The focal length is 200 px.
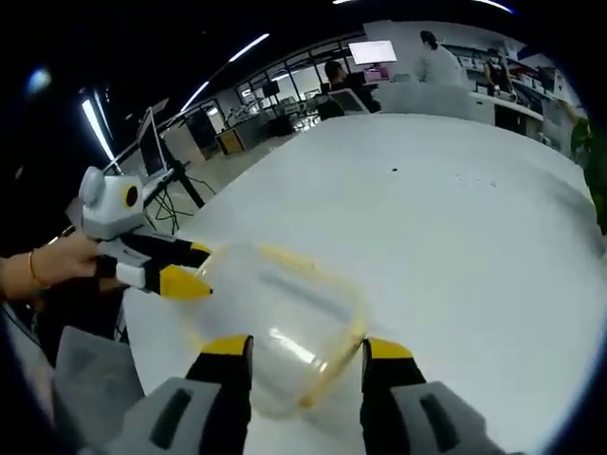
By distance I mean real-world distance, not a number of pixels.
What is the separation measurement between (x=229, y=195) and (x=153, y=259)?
1.369ft

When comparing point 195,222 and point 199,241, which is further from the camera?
point 195,222

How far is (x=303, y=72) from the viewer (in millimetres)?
3710

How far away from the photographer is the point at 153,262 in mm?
145

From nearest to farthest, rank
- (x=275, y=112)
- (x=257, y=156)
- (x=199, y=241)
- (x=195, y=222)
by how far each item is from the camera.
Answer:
(x=199, y=241) → (x=195, y=222) → (x=257, y=156) → (x=275, y=112)

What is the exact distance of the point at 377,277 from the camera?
0.694 feet

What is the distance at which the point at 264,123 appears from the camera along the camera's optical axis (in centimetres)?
426.2

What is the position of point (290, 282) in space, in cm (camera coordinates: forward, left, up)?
(22.5, 1.6, -4.5)

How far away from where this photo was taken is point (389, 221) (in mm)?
264

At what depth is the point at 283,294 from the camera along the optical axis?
21.5cm

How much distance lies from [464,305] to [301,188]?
1.192 ft

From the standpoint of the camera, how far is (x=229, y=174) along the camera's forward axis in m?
3.196

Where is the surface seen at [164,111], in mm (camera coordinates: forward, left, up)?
(3650, 3953, 3696)

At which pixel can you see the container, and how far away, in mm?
[275, 313], 196 mm

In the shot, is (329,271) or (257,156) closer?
(329,271)

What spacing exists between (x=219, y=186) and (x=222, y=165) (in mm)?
1470

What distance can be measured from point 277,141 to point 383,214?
422.2 cm

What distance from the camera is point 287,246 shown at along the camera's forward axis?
0.971 ft
